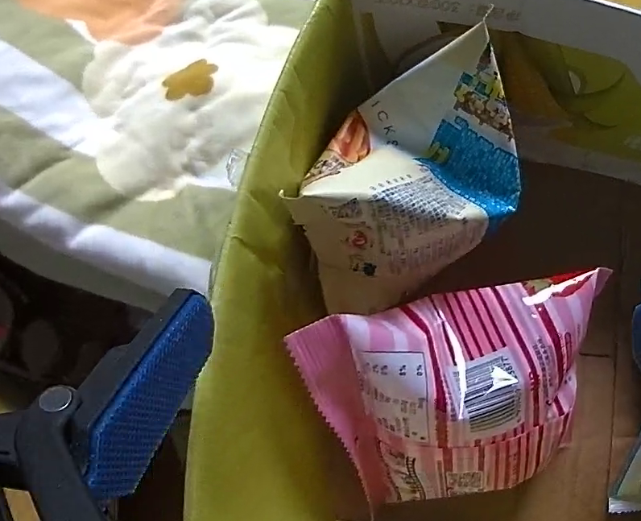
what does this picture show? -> a couple of snack-style packets sitting in a cardboard box with a green side, with a blue-padded gripper finger nearby.
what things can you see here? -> a pink striped packet, a white and blue packet, a box with a green side, a flowery quilted fabric and a blue-padded gripper finger.
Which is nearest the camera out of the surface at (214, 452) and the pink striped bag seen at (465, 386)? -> The surface at (214, 452).
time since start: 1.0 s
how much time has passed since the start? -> 1.0 s
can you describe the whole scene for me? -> an open cardboard box with a green side holds a pink striped packet and a white and blue pointed packet, with something partly cut off at the right edge. a black gripper finger with a blue textured pad is on the left. behind it there's a quilted fabric with green and white stripes and a flower pattern.
